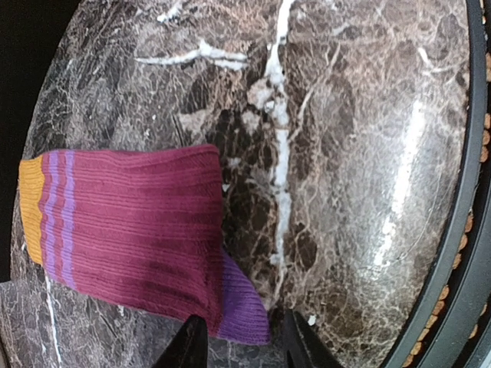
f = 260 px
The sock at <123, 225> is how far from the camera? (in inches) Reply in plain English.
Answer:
4.5 inches or so.
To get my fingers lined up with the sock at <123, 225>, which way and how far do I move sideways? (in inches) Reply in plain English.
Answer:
2.2 inches left, roughly.
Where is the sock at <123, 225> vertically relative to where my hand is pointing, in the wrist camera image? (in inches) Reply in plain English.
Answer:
0.8 inches up relative to the gripper axis.
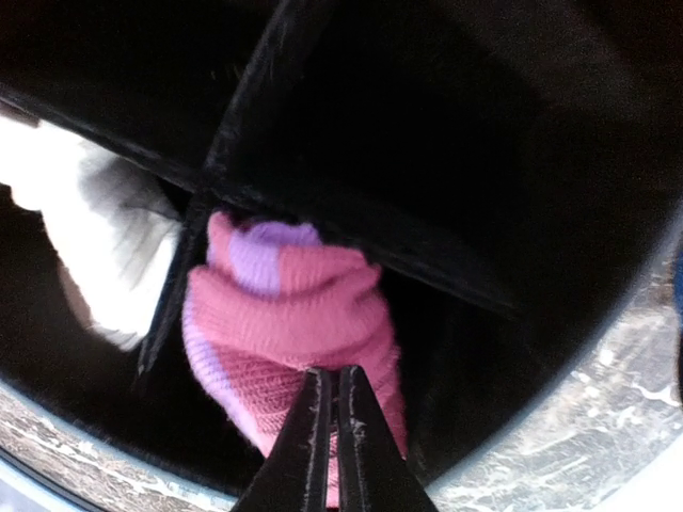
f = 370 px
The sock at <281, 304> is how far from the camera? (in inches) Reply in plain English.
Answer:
3.1 inches or so.
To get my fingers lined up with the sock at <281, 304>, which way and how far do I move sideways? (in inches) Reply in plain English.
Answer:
0.5 inches left, roughly.
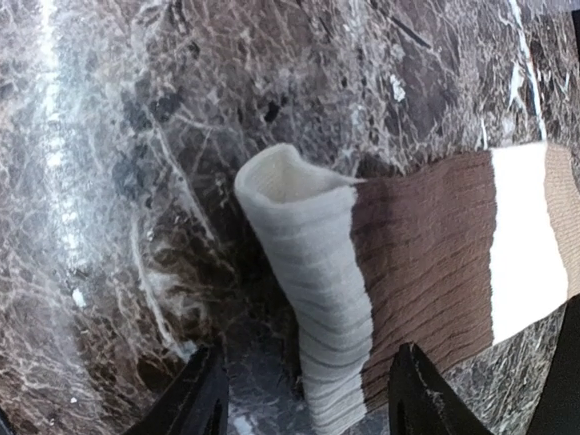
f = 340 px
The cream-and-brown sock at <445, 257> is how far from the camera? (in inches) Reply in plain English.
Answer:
4.3 inches or so.
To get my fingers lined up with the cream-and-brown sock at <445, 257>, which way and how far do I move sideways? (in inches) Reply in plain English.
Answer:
1.8 inches right, roughly.
